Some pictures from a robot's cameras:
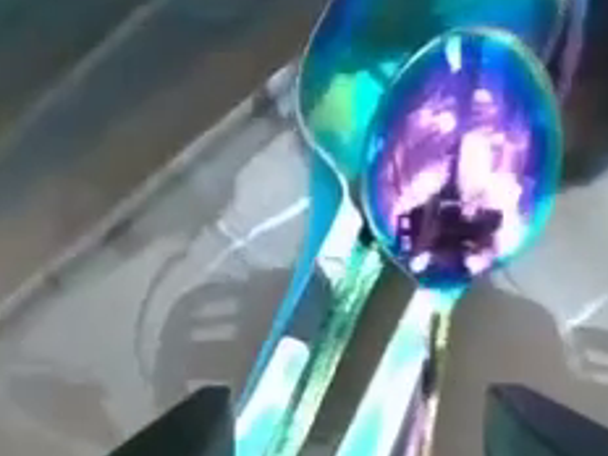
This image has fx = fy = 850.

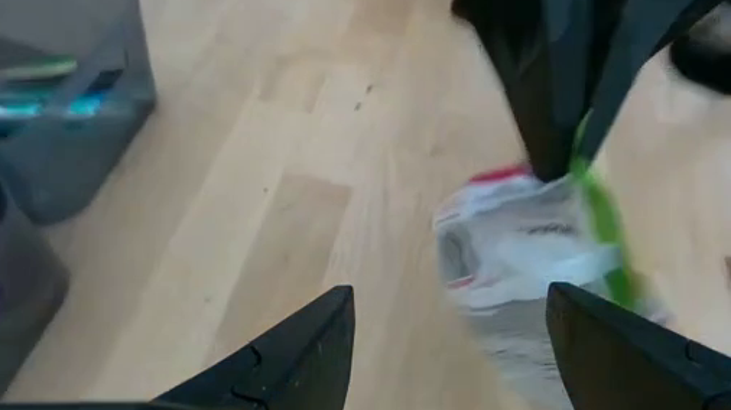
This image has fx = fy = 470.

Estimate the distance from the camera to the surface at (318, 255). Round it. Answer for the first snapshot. 6 in
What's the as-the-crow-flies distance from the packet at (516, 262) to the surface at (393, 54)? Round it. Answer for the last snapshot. 12 in
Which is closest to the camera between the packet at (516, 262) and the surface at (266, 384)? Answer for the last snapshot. The surface at (266, 384)
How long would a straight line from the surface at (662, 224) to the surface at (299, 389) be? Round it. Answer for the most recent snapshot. 14 in
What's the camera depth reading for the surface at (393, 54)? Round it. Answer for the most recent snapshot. 15 in
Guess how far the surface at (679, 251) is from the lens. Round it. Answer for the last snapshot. 13 in
